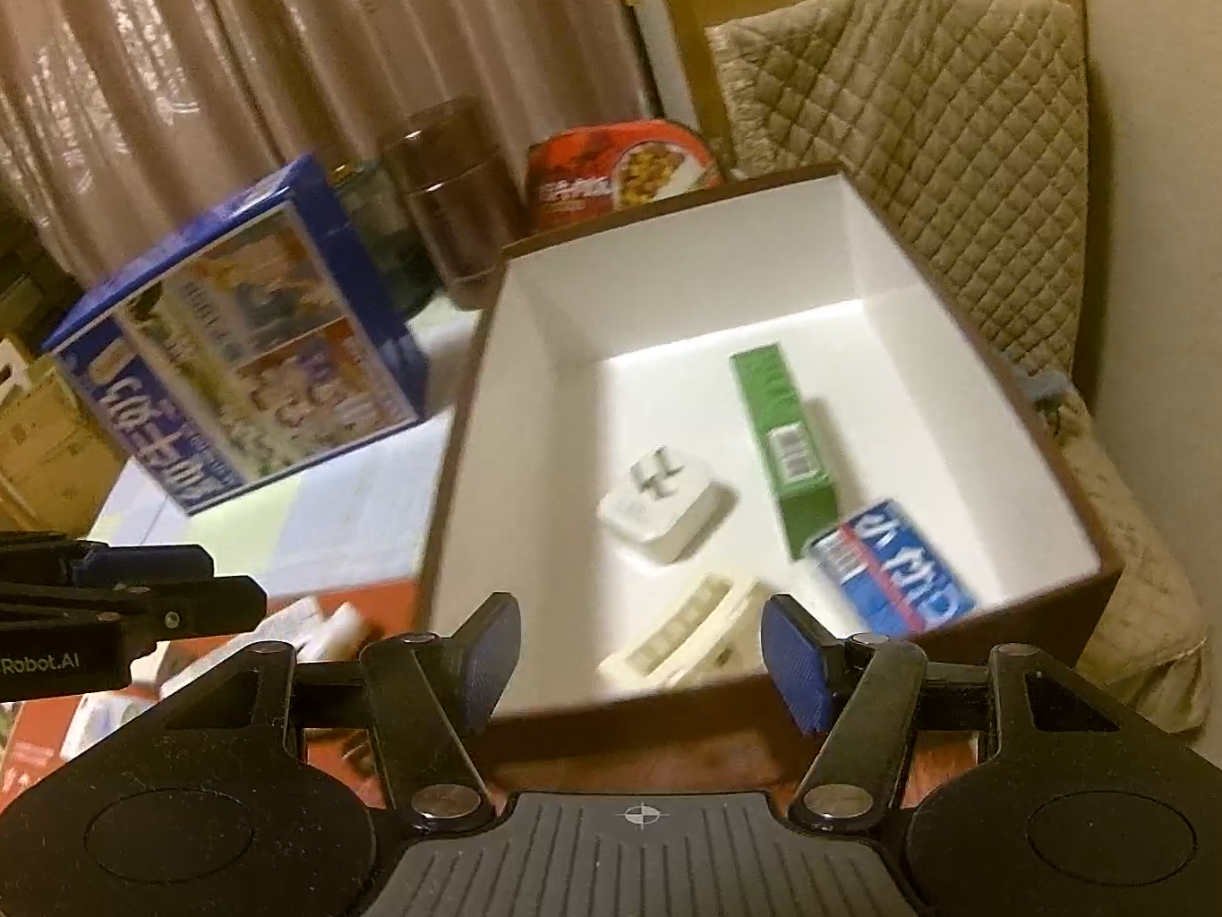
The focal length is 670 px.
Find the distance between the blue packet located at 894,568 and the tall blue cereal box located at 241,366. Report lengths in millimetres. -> 472 millimetres
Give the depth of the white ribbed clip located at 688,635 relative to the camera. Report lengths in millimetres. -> 315 millimetres
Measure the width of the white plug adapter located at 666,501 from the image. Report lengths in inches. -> 2.5 inches
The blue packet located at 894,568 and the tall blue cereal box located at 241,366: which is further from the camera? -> the tall blue cereal box
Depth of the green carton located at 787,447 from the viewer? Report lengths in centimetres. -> 32.7 centimetres
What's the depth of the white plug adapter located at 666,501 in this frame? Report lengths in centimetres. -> 36.3 centimetres
